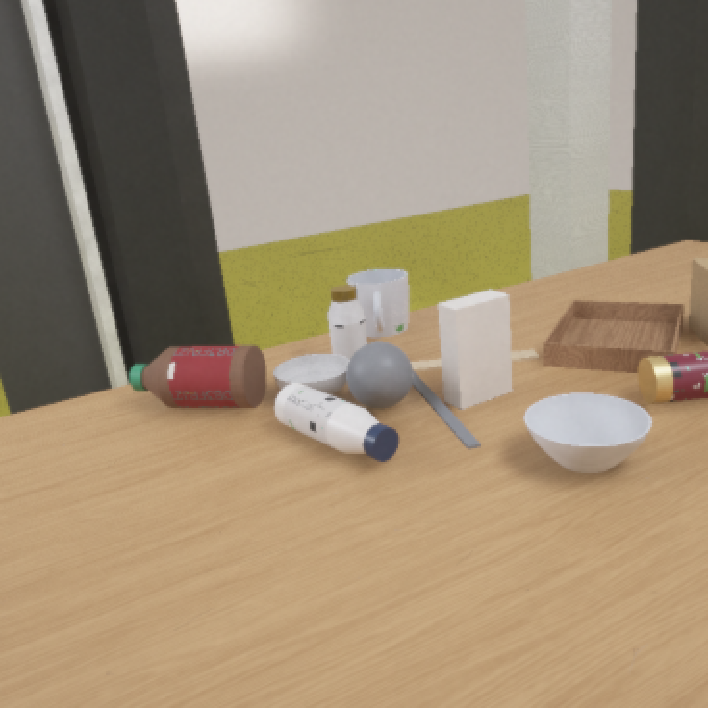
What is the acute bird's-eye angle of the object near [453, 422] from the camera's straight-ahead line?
11 degrees

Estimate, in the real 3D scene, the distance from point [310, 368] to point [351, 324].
70 millimeters

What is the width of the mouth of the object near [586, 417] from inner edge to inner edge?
95 millimeters

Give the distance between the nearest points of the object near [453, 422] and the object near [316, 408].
62 millimeters

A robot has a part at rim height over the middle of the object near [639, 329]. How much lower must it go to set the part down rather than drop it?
24 millimeters

